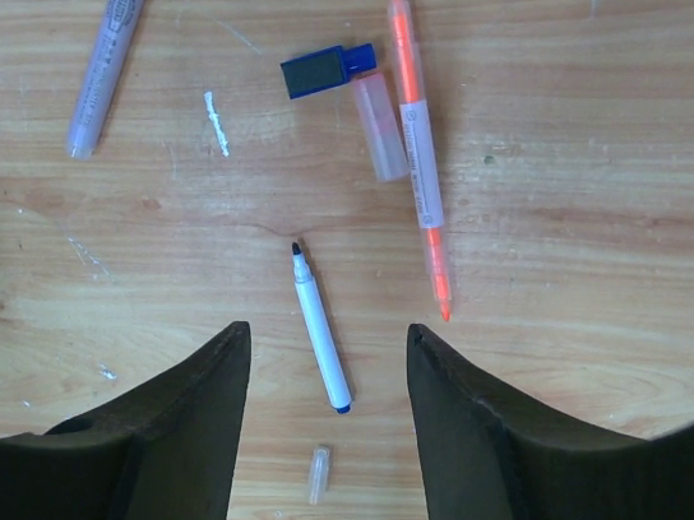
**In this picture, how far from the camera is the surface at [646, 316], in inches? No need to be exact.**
8 in.

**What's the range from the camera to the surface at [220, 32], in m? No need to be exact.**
0.18 m.

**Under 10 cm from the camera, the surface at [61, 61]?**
Nope.

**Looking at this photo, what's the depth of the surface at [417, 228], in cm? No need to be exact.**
21 cm.

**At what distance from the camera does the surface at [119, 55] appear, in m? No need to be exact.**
0.18 m.

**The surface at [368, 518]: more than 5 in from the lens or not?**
Yep.

